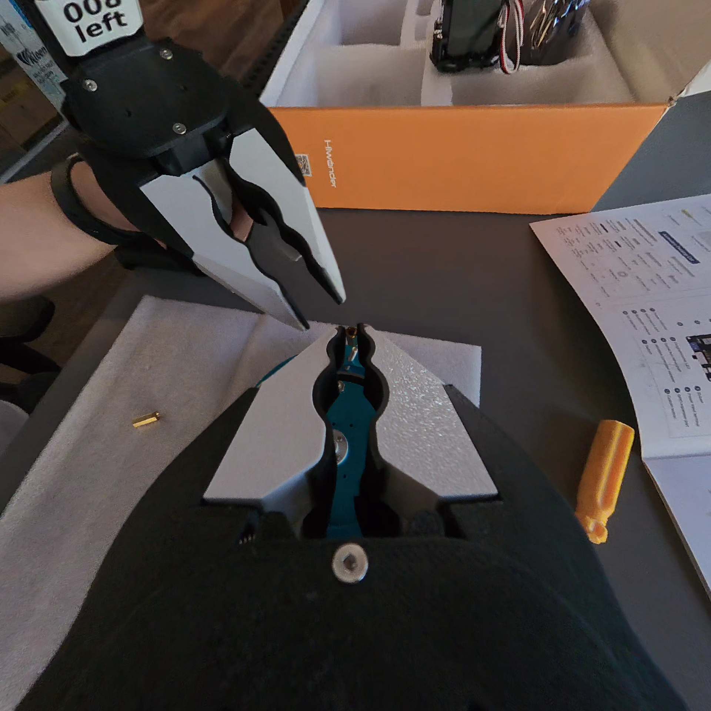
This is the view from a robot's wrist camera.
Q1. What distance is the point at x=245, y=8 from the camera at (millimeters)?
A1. I'd say 2576 millimeters.

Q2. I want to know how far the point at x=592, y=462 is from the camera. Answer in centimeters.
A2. 17.1 centimeters.

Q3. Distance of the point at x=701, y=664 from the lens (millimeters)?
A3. Estimated at 138 millimeters.

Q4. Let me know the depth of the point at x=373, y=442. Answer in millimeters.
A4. Around 76 millimeters.

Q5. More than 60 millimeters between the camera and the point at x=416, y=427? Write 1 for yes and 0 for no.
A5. 1

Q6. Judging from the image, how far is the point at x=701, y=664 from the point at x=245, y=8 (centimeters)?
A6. Close to 412.8 centimeters.

